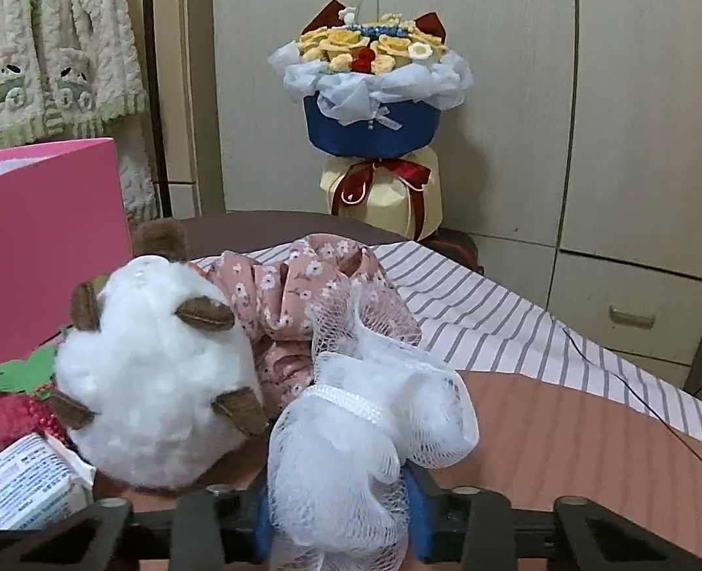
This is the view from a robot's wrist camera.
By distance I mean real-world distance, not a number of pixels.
Please compute the straight-line distance between pixel column 328, row 6 and pixel column 605, row 87.
About 47.8 cm.
For the log: distance between pixel column 565, row 242 and pixel column 341, row 367?
About 82.9 cm.
Quick check: how far is pixel column 415, row 516 from pixel column 558, row 1?
About 87.1 cm.
Depth to pixel column 328, row 6, please.
About 70.1 cm.
Check which of pixel column 558, row 1 and pixel column 565, row 242 is farther from the camera.
Pixel column 565, row 242.
Tell me the distance from the camera to pixel column 654, row 397.
About 22.6 cm.
Quick one: pixel column 341, row 367 or pixel column 605, row 87, which is farther out from the camera?
Pixel column 605, row 87.
What distance separates pixel column 415, row 516 from the camera?
About 10.1 cm.
